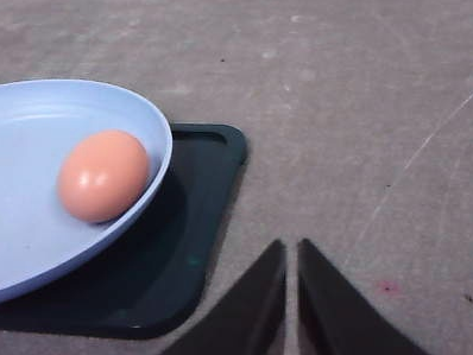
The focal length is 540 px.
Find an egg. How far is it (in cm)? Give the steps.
Position in the image: (103, 175)
Opposite edges: (68, 211), (138, 141)
Span in the image = sqrt((138 - 68)^2 + (211 - 141)^2) = 99 px
Real span: about 5.1 cm
Distance = focal length * real span / span in the image = 540 * 5.1 / 99 = 27.8 cm
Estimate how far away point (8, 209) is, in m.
0.313
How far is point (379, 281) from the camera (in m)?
0.262
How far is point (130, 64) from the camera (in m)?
0.475
